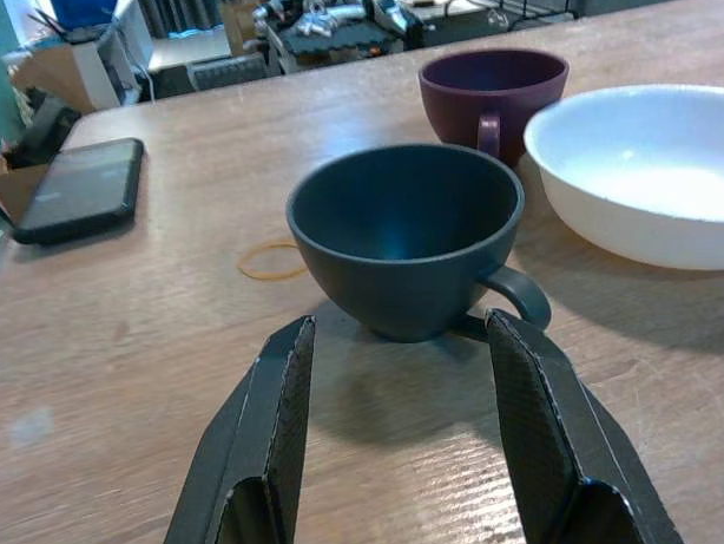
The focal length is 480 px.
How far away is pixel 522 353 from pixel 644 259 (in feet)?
0.585

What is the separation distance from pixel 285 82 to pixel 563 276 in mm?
439

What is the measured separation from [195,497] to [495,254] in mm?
135

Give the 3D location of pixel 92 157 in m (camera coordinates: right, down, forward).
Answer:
(-0.236, -0.100, 0.410)

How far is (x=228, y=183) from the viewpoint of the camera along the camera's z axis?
14.63 inches

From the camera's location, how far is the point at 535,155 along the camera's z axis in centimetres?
24.5

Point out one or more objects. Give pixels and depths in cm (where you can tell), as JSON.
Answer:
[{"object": "dark teal cup", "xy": [405, 238], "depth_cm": 24.3}, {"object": "rubber band", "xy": [272, 260]}]

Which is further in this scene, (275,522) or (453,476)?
(453,476)

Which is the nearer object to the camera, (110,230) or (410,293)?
(410,293)

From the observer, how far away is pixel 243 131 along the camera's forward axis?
453mm

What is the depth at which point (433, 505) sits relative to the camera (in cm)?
16.1

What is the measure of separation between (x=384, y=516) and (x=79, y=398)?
0.501 ft

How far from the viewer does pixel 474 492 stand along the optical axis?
163 millimetres

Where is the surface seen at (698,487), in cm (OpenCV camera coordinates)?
(11.0, 7.0, 15.5)

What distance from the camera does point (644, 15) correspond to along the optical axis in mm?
614

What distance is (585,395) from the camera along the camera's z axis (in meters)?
0.074

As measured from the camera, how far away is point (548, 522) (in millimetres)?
70

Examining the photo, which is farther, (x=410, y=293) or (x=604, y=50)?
(x=604, y=50)
